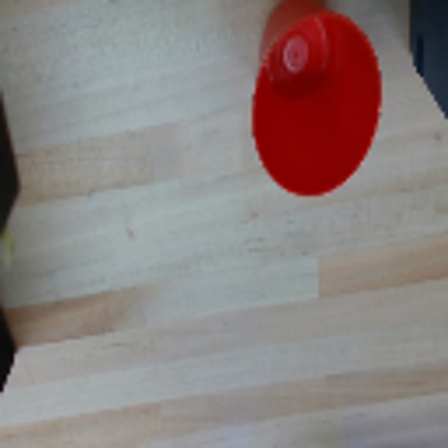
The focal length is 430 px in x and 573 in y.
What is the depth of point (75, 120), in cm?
34.0
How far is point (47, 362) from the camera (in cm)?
42.1
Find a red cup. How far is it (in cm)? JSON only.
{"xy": [316, 99], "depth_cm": 33.0}
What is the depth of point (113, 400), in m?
0.44
